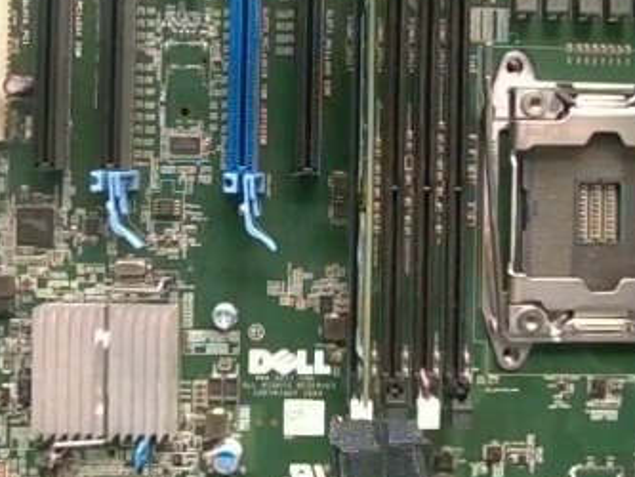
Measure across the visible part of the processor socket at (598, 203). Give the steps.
Real size: about 8.5 cm
Opposite edges: (598, 84), (598, 344)
Size in pixels = 344 - 84 = 260 px
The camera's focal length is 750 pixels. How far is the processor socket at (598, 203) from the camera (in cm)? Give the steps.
Distance = focal length * real size / size in pixels = 750 * 8.5 / 260 = 24.5 cm
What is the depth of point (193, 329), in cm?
24.5
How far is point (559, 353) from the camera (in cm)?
24.9
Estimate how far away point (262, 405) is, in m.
0.246
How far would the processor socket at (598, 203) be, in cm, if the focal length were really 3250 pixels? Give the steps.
Distance = focal length * real size / size in pixels = 3250 * 8.5 / 260 = 106.2 cm
